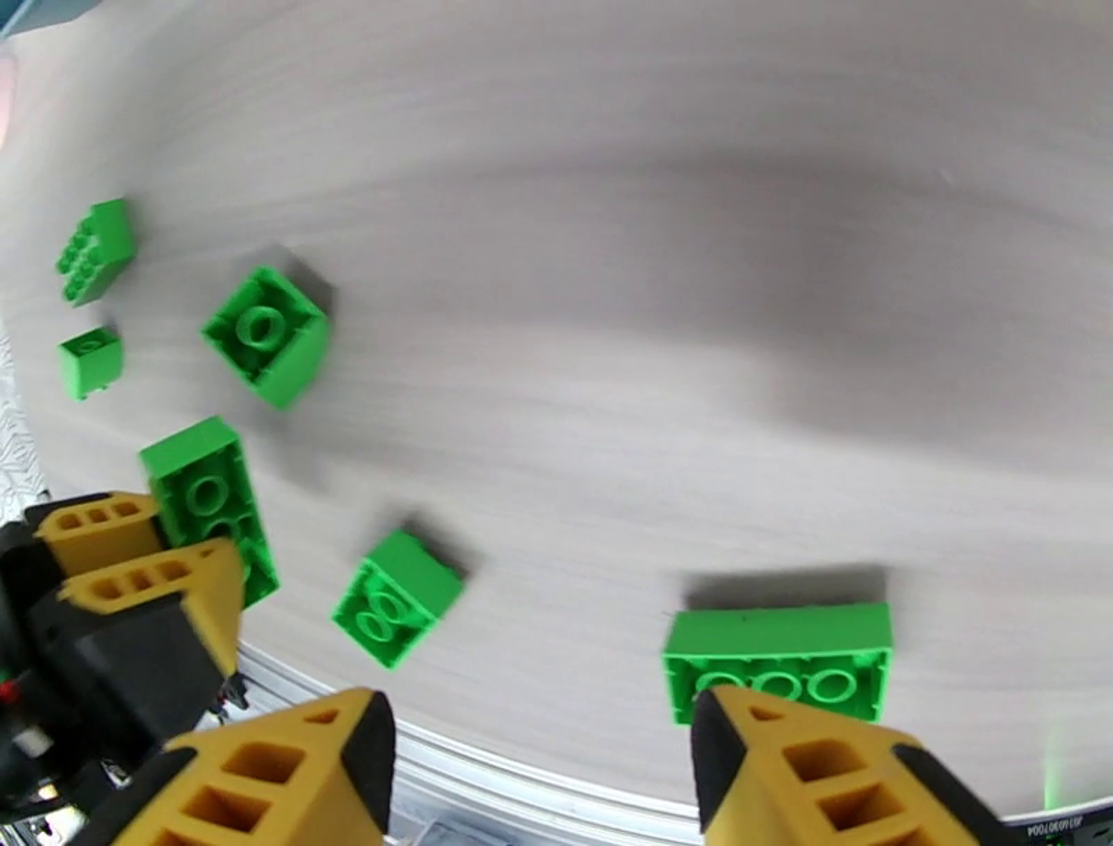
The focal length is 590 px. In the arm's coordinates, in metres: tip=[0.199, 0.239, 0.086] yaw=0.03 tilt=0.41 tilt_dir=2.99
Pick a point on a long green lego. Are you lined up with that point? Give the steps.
Long green lego: pixel (779, 661)
Where the gripper would land: (676, 508)
Offset right in the picture: about 0.036 m
Offset up in the picture: about -0.032 m
Picture right, in the arm's axes = (cos(yaw), sin(yaw)) = (cos(0.03), sin(0.03)) = (1.000, 0.030)
Picture up, in the arm's axes = (-sin(yaw), cos(yaw)) = (-0.030, 1.000)
Move = offset right * picture right + offset up * picture up = 0.036 * (1.000, 0.030) + (-0.032) * (-0.030, 1.000) = (0.037, -0.031) m
Goal = tip + move = (0.199, 0.239) + (0.037, -0.031) = (0.236, 0.208) m
Distance to move = sqrt(0.037^2 + (-0.031)^2) = 0.048 m
Lined up (within 0.02 m)? 0.048 >= 0.02, so no
